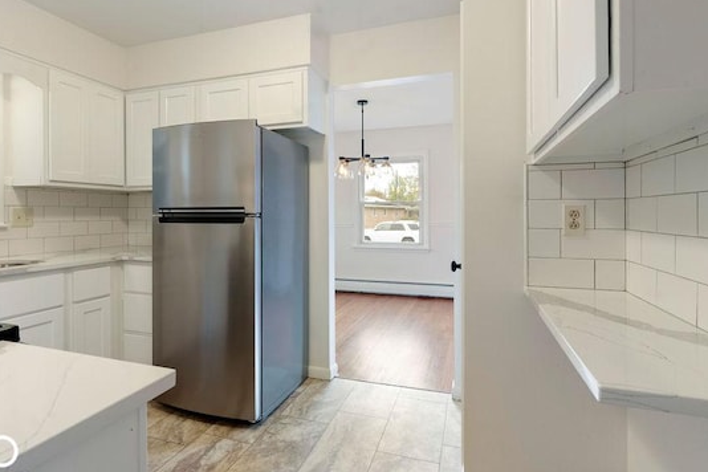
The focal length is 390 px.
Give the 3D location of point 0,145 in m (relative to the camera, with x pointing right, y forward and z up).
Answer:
(-2.21, 2.32, 0.57)

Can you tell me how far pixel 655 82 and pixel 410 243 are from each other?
5.11 m

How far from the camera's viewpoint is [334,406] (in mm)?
2388

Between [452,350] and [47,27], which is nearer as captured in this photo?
[47,27]

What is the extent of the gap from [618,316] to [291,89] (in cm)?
205

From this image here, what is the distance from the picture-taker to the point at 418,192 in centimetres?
565

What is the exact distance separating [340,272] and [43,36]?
444 centimetres

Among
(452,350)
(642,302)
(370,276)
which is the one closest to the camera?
(642,302)

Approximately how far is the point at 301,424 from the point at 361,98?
3.20 m

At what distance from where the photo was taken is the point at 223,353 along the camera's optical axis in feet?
6.93

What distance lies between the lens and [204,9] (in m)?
2.29

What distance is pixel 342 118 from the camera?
5024 millimetres

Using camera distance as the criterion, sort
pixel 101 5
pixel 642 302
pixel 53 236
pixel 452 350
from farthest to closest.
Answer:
pixel 452 350 > pixel 53 236 > pixel 101 5 > pixel 642 302

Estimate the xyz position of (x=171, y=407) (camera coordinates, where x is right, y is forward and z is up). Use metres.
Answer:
(-1.09, 2.32, -1.02)

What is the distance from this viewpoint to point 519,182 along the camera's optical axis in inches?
59.1

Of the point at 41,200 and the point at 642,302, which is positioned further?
the point at 41,200

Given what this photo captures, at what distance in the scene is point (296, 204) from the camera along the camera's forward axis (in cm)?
254

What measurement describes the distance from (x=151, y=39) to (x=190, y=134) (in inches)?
42.8

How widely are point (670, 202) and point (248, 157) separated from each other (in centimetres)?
172

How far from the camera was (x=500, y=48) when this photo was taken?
1.48m

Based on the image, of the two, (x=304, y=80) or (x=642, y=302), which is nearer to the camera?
(x=642, y=302)

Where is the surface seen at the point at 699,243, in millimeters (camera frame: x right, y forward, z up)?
(813, 978, -16)

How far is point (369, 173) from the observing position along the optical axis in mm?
5038
